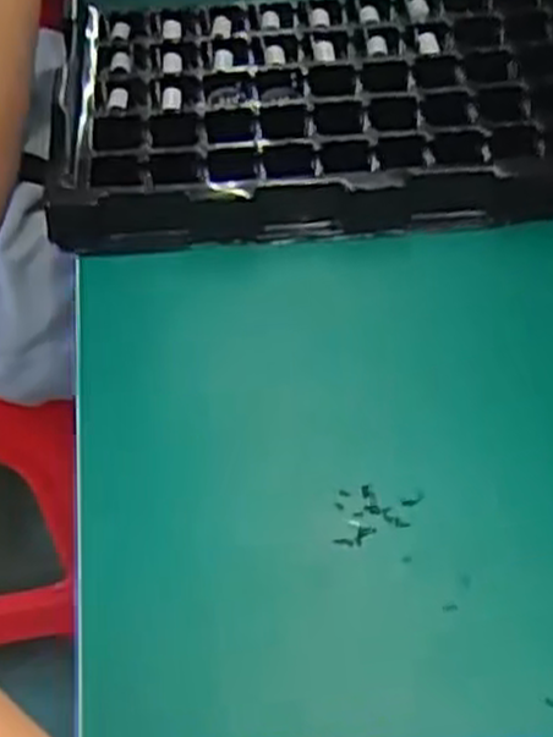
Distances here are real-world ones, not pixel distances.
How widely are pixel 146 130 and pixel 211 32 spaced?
0.346ft

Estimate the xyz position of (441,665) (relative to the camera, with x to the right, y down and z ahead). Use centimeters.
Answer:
(6.8, 12.3, 39.1)

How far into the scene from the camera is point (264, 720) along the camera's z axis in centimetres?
39.6

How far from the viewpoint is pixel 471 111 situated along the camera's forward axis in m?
0.59

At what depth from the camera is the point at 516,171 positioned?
54.6 cm

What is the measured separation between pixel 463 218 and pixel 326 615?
24.6 centimetres

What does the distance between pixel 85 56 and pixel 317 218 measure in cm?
19.4

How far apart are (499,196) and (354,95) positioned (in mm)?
113

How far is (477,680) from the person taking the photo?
386 millimetres

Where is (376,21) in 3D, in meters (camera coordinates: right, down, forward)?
(0.064, -0.222, 0.648)

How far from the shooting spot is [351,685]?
15.47 inches

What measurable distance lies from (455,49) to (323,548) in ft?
1.14

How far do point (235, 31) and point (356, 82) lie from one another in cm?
9.6

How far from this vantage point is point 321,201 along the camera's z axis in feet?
1.77

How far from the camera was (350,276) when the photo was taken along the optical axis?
53.9cm

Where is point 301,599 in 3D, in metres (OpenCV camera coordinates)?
(0.011, 0.102, 0.420)

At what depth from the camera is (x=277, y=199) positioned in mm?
538

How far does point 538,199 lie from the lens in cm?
54.5
